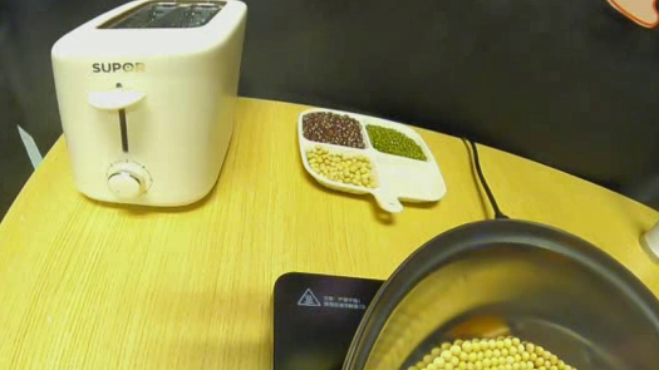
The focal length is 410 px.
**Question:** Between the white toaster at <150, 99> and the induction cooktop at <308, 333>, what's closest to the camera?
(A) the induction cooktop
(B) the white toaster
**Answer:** A

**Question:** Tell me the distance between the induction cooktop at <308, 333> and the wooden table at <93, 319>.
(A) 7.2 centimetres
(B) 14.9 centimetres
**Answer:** B

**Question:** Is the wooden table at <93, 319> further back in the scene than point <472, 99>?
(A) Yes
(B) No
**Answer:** B

